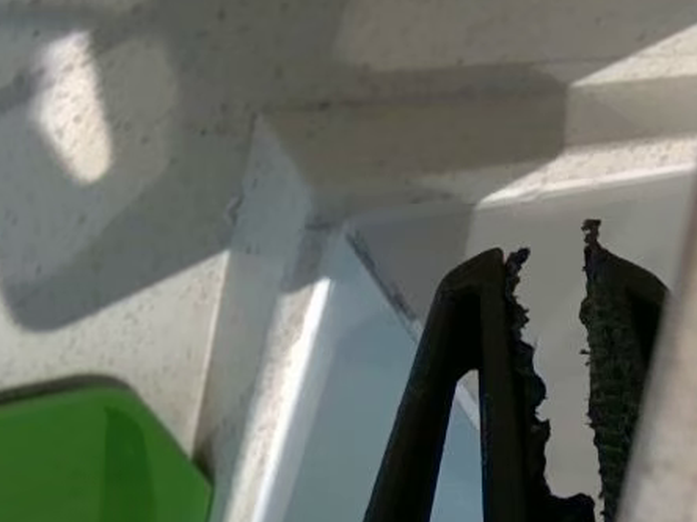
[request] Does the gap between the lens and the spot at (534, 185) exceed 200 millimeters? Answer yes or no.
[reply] Yes
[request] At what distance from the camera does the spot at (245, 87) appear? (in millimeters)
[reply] 325 millimeters
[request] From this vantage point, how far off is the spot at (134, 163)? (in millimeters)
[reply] 327 millimeters
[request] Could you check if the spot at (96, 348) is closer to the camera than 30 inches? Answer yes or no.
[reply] Yes
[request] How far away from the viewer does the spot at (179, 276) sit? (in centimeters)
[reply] 37.2 centimeters
